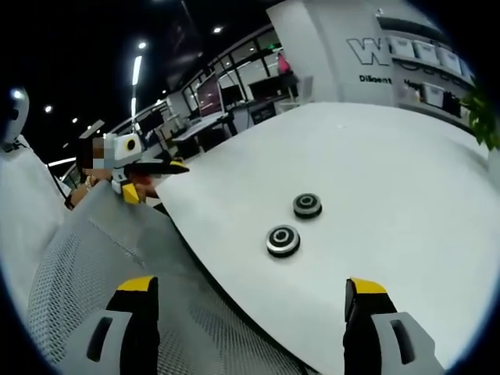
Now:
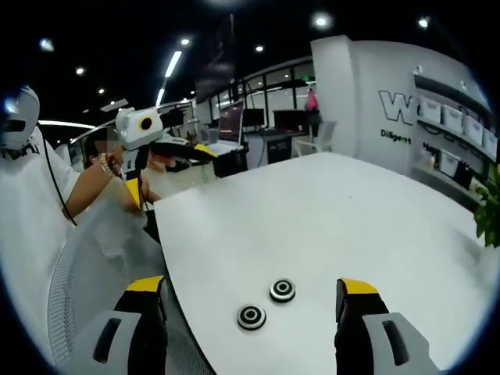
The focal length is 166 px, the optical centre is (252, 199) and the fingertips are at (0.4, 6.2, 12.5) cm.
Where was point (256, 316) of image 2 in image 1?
[288, 236]
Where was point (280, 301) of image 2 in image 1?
[307, 216]
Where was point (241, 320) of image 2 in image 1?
[271, 245]
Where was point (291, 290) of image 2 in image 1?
[316, 202]
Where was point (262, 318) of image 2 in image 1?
[296, 237]
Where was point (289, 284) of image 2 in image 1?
[313, 197]
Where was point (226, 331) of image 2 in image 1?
[256, 267]
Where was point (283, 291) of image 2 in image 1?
[307, 204]
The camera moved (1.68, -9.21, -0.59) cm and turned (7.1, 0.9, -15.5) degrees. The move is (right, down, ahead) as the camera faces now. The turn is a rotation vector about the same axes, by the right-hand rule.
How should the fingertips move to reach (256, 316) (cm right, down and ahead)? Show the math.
Match in image 1: (288, 236)
Lens distortion: too large to triangulate
Depth by eye ~ 20.2 cm
Right of the camera ~ 0.6 cm
Down from the camera ~ 17.4 cm
Offset = (right, down, depth) - fingertips = (0.6, 17.4, 20.2) - (0.4, 6.2, 12.5) = (0.2, 11.2, 7.7) cm
Between the fingers? no
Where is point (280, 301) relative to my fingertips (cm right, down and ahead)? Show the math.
Match in image 1: (307, 216)
Lens distortion: too large to triangulate
Depth by eye ~ 22.9 cm
Right of the camera ~ 4.5 cm
Down from the camera ~ 16.5 cm
Offset = (right, down, depth) - fingertips = (4.5, 16.5, 22.9) - (0.4, 6.2, 12.5) = (4.1, 10.3, 10.4) cm
Between the fingers? no
